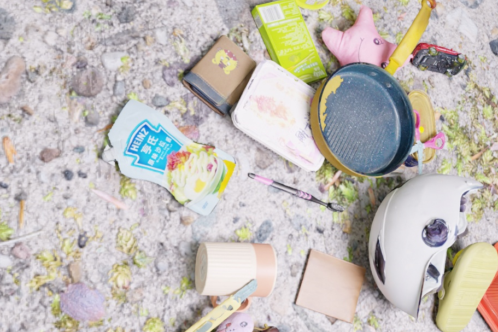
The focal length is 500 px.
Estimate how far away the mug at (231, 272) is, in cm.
76.5
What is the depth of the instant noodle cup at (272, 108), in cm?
85.1
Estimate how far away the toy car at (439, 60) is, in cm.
104.2
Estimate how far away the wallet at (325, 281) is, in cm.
86.7
